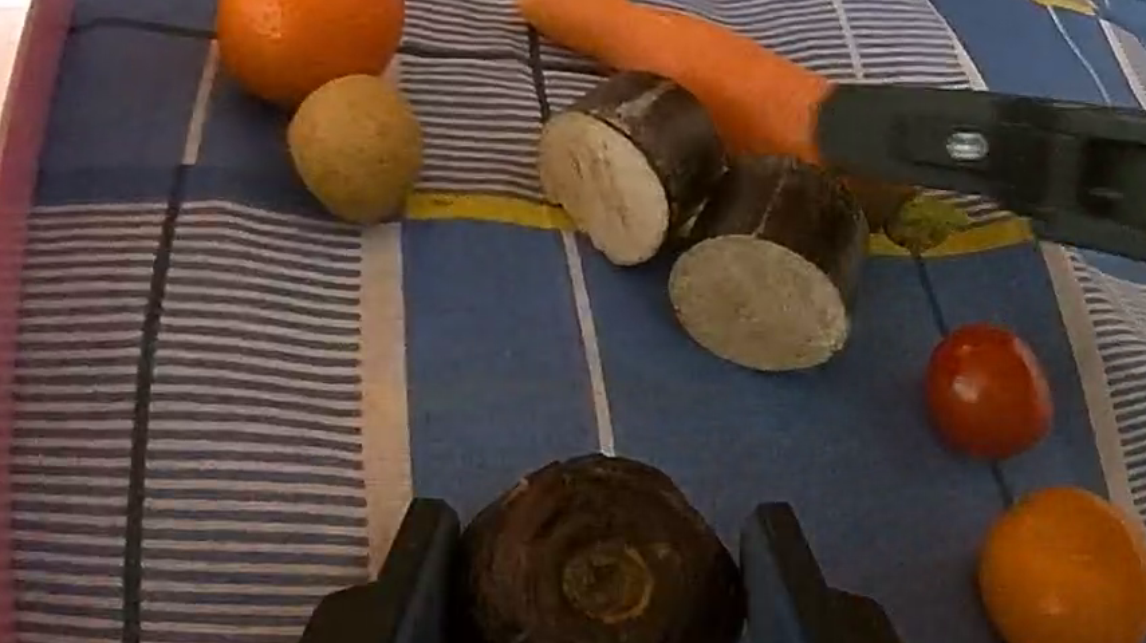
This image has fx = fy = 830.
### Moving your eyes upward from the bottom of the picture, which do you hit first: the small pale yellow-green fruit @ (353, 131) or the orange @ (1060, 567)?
The orange.

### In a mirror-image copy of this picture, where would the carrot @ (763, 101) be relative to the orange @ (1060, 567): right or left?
Right.

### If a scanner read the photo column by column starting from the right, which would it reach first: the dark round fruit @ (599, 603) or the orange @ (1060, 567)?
The orange.

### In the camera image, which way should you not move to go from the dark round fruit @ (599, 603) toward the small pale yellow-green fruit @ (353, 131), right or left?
Right.

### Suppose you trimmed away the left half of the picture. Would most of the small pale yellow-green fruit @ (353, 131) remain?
No.

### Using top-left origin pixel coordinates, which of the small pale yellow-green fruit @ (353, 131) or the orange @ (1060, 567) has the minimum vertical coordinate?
The small pale yellow-green fruit.

